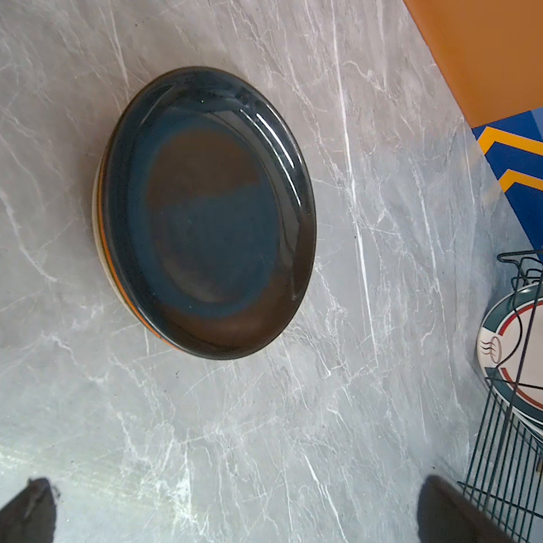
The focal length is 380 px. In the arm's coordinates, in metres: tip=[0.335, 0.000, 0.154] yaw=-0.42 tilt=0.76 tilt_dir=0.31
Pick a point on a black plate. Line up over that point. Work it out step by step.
Black plate: at (205, 202)
Going straight down, the gripper lands at: (85, 386)
Error right in the image ≈ 0.059 m
Error up in the image ≈ 0.099 m
Image right, in the arm's axes = (cos(yaw), sin(yaw)) = (cos(-0.42), sin(-0.42)) = (0.913, -0.408)
Image up, in the arm's axes = (-sin(yaw), cos(yaw)) = (0.408, 0.913)
Move = error right × image right + error up × image up = 0.059 × (0.913, -0.408) + 0.099 × (0.408, 0.913) = (0.094, 0.066) m
Target = tip + move = (0.335, 0.000) + (0.094, 0.066) = (0.429, 0.066) m
Distance to move = √(0.094² + 0.066²) = 0.115 m
Lined up before the move (within 0.02 m)? 0.115 ≥ 0.02, so no
